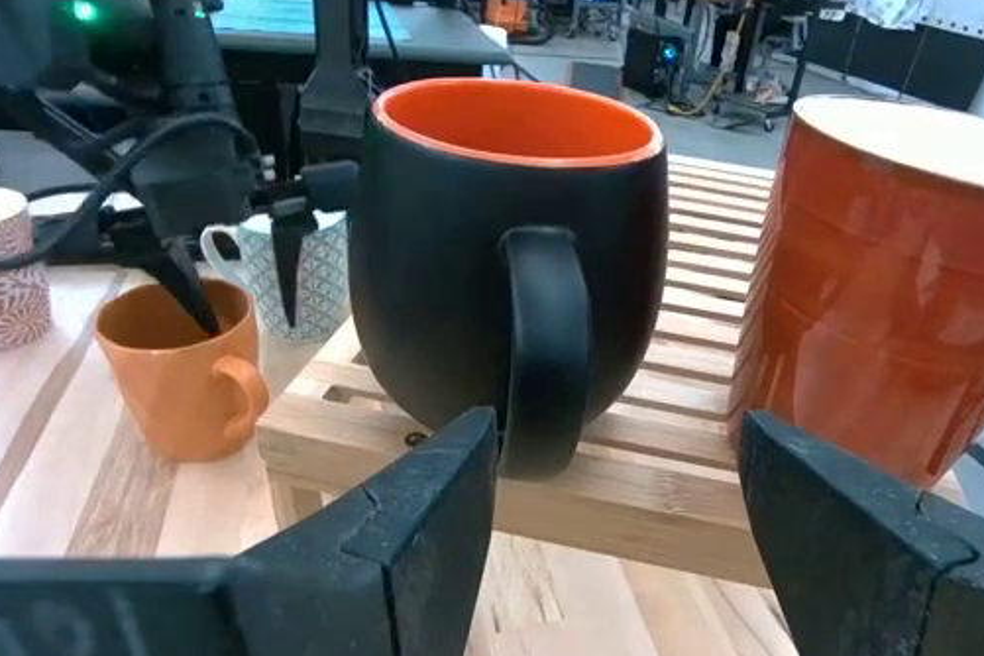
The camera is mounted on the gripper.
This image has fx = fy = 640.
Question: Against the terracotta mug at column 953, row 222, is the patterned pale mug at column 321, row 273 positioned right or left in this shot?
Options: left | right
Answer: left

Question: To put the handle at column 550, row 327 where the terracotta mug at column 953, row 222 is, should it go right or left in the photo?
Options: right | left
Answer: right

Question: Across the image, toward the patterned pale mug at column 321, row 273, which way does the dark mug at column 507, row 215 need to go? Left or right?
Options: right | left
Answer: left

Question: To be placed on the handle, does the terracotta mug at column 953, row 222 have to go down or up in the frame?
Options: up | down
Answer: down

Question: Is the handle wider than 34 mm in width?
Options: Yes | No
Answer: No

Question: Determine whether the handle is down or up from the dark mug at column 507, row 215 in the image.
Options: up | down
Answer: down

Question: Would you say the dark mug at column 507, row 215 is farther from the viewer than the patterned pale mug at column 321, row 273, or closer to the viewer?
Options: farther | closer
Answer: closer

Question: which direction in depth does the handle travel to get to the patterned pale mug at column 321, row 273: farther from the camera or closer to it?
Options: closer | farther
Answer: farther

